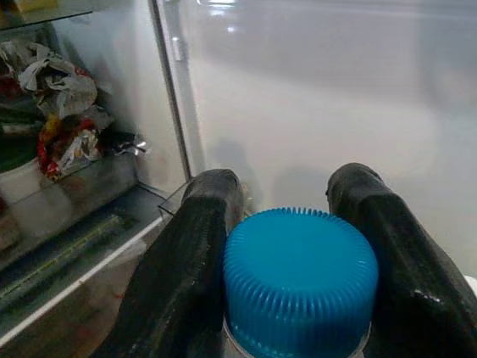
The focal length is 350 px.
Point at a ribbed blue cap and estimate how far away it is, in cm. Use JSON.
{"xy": [301, 268], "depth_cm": 6.2}
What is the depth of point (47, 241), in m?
0.64
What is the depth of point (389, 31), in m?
0.29
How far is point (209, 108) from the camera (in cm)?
50.8
